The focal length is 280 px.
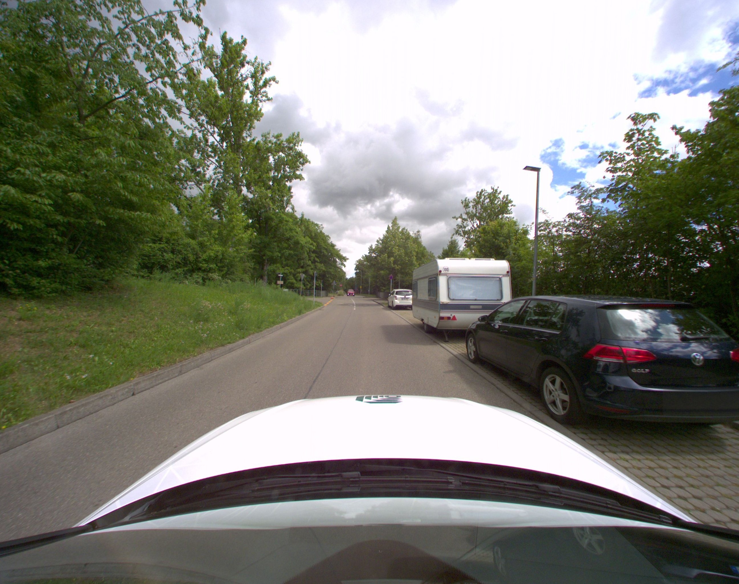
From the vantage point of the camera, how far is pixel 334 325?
40.7 feet

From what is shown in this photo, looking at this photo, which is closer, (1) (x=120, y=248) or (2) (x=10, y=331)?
(2) (x=10, y=331)

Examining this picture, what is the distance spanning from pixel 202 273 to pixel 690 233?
2007cm

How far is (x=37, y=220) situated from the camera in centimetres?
516

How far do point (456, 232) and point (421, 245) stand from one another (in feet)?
21.0

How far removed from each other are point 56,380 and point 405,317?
13271 millimetres

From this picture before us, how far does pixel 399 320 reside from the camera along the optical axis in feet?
47.3

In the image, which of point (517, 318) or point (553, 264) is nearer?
point (517, 318)

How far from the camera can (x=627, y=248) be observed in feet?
25.5

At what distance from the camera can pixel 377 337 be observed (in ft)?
30.1

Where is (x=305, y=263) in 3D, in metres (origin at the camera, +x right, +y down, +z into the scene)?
(-10.68, -4.15, 42.75)

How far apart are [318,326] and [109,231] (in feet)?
24.1

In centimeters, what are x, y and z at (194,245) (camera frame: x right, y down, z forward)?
(-1003, -246, 1535)

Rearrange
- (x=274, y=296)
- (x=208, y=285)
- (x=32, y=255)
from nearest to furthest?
1. (x=32, y=255)
2. (x=208, y=285)
3. (x=274, y=296)

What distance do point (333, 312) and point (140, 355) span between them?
1383 centimetres

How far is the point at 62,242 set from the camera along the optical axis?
20.1 feet

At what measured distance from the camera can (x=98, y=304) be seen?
6.61 meters

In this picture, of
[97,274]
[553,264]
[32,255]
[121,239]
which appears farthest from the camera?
[553,264]

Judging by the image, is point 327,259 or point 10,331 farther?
point 327,259

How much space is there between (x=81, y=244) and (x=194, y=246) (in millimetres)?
9561

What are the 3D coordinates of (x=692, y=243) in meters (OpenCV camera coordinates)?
(7.26, -1.06, 6.32)

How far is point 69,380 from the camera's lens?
3771mm

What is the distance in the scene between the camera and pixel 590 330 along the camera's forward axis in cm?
292
